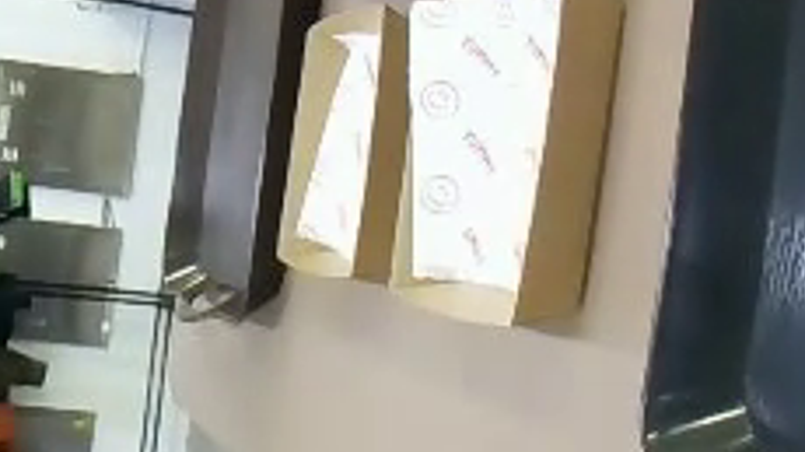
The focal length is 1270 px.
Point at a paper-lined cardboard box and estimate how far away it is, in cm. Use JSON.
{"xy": [323, 190], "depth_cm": 74.5}
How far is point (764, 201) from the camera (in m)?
0.376
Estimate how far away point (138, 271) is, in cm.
421.9
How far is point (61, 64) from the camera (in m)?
4.004
